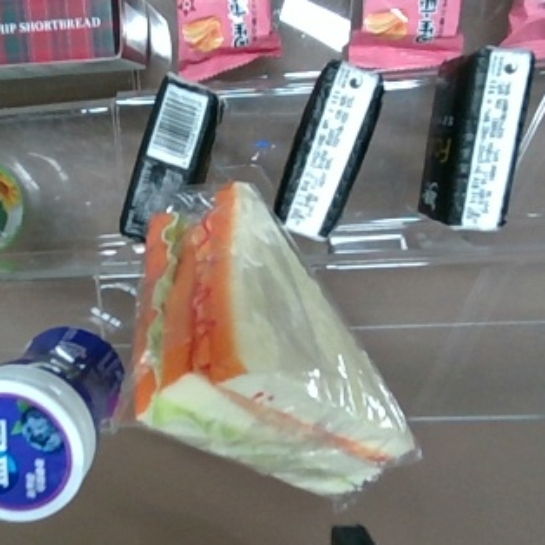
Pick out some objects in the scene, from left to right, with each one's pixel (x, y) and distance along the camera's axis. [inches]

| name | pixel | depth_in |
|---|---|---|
| black wrapped snack | [179, 137] | 11.5 |
| wrapped sandwich | [240, 354] | 7.5 |
| black wrapped snack | [342, 110] | 11.0 |
| black wrapped snack | [481, 101] | 10.7 |

